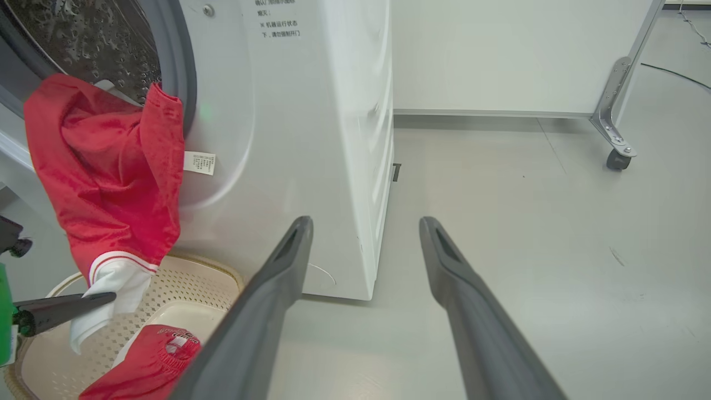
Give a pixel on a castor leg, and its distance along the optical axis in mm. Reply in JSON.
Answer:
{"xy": [611, 130], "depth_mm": 688}

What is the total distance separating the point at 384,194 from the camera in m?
0.587

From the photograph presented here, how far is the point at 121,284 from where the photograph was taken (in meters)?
0.306

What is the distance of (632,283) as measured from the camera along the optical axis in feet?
1.489

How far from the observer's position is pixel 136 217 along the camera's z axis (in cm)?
34.8

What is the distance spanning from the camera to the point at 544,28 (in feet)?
2.020

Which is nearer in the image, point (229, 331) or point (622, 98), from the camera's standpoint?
point (229, 331)

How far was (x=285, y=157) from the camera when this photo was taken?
0.892 feet

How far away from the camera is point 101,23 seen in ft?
1.594

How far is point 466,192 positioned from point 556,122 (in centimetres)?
47.4

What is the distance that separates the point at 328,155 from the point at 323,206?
70mm

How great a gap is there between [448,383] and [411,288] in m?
0.163

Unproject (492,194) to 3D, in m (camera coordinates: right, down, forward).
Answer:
(0.333, -0.063, 0.655)

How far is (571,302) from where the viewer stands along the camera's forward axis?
0.446 meters

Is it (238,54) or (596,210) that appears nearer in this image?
(238,54)

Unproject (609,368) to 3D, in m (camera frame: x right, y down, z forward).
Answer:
(0.366, 0.213, 0.369)

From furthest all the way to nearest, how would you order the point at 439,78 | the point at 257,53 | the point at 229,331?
the point at 439,78
the point at 257,53
the point at 229,331

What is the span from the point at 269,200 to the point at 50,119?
0.279 metres
